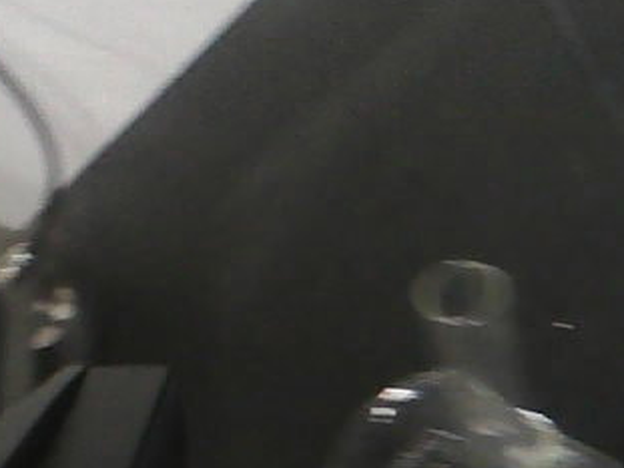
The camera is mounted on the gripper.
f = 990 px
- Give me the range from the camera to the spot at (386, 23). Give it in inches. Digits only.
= 23.5
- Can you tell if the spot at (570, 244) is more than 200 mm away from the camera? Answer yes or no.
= yes
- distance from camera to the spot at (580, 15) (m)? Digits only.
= 0.468
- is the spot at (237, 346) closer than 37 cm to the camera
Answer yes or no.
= no
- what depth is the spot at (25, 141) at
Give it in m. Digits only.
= 0.801
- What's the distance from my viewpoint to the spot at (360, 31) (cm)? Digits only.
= 61.7
